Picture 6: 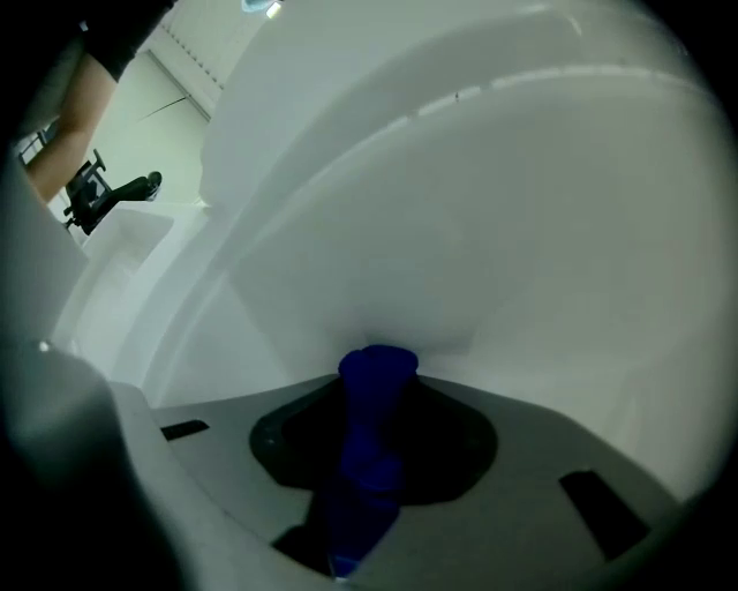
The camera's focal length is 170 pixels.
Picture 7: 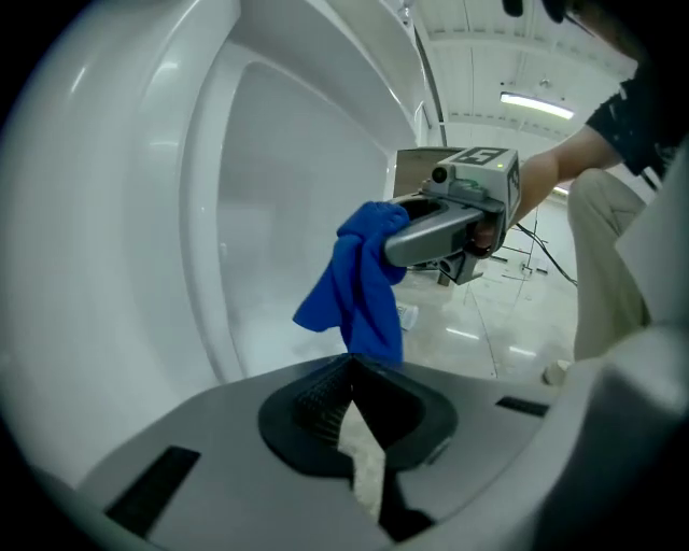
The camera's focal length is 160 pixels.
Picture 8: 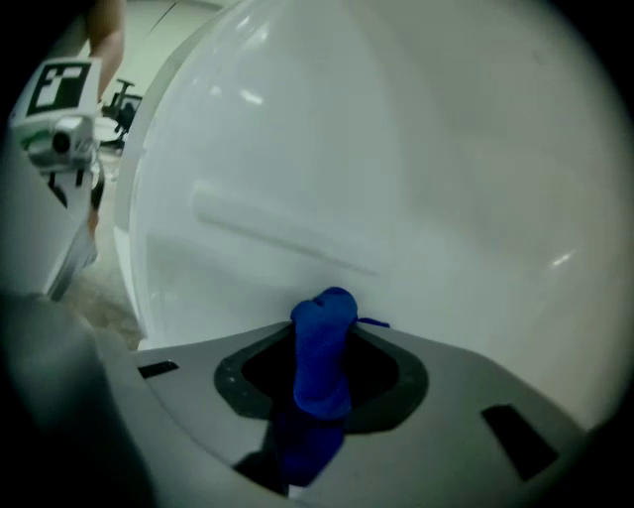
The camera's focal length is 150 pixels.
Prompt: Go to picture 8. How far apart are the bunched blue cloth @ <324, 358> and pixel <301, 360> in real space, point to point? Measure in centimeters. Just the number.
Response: 1.7

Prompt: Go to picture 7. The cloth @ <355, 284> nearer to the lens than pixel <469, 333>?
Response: Yep.

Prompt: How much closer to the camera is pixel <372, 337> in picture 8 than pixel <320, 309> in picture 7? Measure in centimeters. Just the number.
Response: 4.1

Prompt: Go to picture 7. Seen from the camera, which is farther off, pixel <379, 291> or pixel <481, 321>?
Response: pixel <481, 321>

